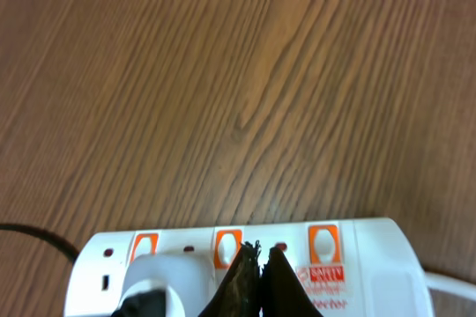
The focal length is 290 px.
The red label located at (323, 273): lateral and vertical shift needed to align the TCP?
30 mm right / 46 mm down
Would moving the gripper 69 mm in its pointing direction leave it still before the red label located at (323, 273)? Return a boolean.
false
